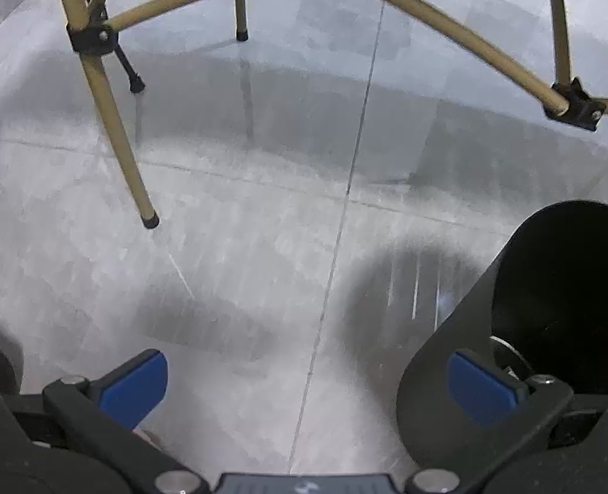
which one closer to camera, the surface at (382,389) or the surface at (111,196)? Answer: surface at (382,389)
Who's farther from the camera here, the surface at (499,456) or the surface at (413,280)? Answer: surface at (413,280)
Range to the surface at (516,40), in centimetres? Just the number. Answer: 83.2
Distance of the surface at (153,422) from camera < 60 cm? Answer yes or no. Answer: Yes
